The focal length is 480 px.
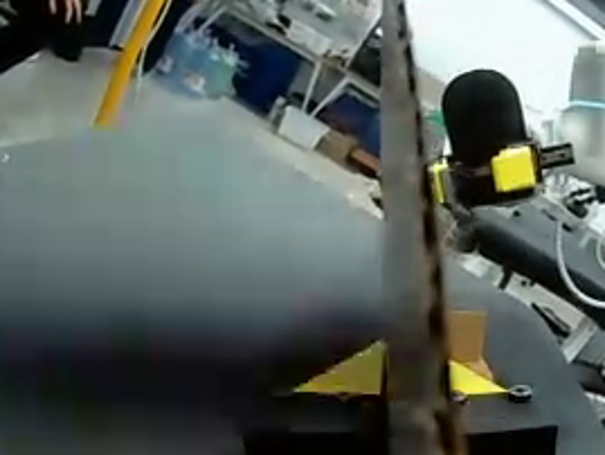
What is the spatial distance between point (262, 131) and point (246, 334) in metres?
3.619

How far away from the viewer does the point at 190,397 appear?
0.881 feet

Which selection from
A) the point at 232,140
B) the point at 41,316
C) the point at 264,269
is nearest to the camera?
the point at 41,316

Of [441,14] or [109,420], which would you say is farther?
[441,14]

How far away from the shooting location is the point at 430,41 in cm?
443.9

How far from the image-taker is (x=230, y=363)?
0.312 meters

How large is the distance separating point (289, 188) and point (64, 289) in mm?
430

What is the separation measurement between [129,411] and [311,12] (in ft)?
16.076

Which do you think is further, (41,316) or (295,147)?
(295,147)

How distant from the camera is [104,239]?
35.4cm

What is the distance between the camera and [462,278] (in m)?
0.706

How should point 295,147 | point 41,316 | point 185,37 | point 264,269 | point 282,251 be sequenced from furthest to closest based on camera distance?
point 295,147
point 185,37
point 282,251
point 264,269
point 41,316

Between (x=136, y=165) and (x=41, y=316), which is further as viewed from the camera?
(x=136, y=165)

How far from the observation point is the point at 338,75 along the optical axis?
14.298 ft

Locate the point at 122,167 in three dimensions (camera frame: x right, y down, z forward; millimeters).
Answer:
(-188, -56, 464)

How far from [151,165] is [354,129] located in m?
4.056

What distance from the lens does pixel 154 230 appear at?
404 mm

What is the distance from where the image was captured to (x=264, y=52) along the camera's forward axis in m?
4.341

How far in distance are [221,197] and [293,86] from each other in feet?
13.509

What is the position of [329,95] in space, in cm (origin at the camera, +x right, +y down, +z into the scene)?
(23.6, -123.7, 436.2)

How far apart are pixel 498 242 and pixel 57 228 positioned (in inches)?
48.05

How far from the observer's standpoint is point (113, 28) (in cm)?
347.5

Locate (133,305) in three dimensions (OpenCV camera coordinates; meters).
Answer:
(-0.117, 0.055, 0.311)
